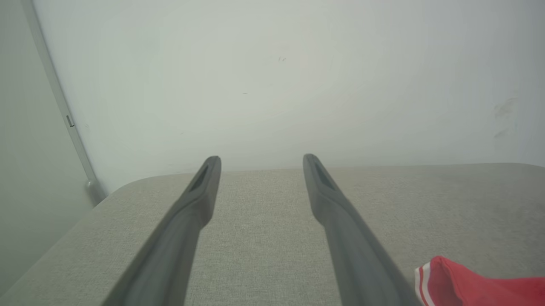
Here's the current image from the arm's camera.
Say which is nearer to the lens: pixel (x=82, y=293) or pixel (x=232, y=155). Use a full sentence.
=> Of pixel (x=82, y=293) and pixel (x=232, y=155), nearest the camera position is pixel (x=82, y=293).
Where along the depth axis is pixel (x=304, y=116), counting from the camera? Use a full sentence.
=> In this image, the depth of pixel (x=304, y=116) is roughly 641 mm.
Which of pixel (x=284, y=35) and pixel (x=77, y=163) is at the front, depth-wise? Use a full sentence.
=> Of pixel (x=284, y=35) and pixel (x=77, y=163), the shallower in depth is pixel (x=284, y=35).
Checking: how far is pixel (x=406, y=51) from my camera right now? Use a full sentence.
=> Along the camera's viewing axis, pixel (x=406, y=51) is 578 mm out.
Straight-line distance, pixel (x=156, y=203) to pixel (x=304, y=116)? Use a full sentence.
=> Measured in 3D, the distance from pixel (x=156, y=203) to pixel (x=304, y=116) is 449 mm.
